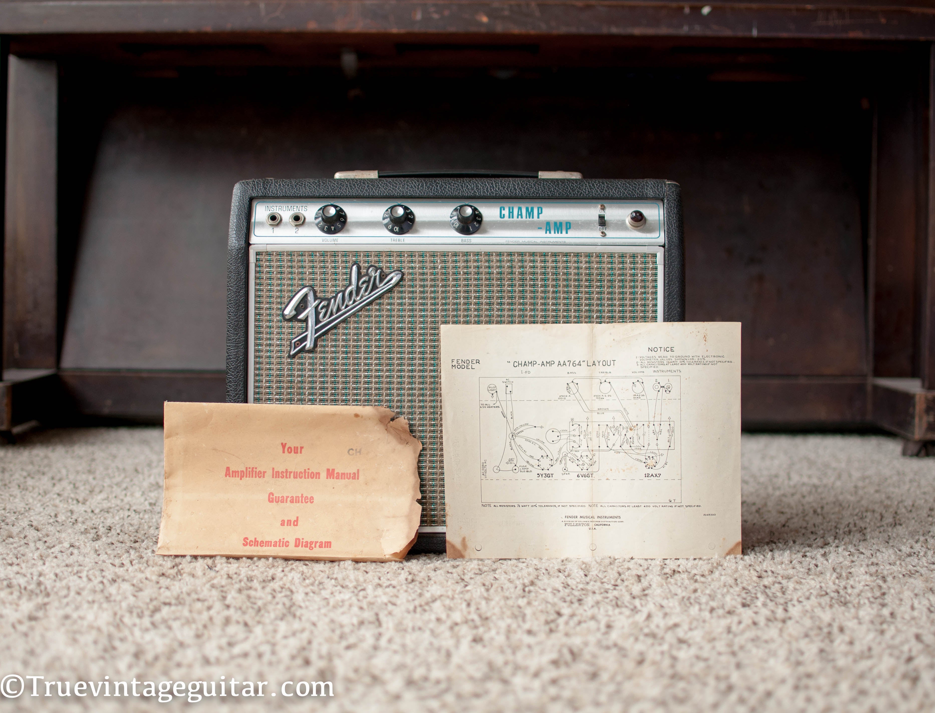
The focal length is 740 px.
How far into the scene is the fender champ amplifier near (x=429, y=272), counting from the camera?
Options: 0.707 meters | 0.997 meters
0.707 meters

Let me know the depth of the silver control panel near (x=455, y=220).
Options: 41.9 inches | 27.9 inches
27.9 inches

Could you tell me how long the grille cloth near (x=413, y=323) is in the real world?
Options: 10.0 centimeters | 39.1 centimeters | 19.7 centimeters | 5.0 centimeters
39.1 centimeters

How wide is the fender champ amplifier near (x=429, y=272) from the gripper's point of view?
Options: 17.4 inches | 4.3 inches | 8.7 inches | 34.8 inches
17.4 inches

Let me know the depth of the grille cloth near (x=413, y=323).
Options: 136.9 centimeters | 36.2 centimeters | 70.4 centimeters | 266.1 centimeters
70.4 centimeters

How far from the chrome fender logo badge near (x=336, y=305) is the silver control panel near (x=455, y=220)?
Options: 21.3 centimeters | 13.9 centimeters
13.9 centimeters

